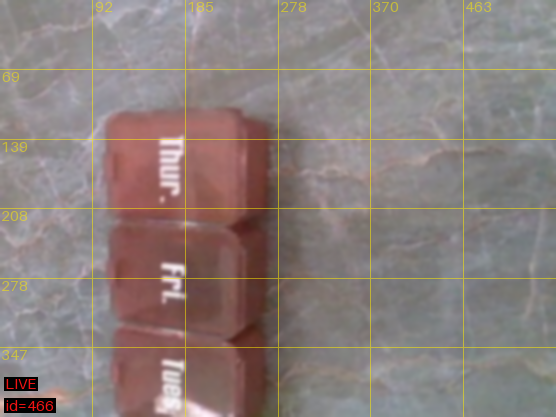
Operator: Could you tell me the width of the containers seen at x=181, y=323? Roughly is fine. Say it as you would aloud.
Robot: Three centimetres
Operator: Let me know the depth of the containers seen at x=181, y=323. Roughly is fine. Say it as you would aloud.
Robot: Fifteen centimetres
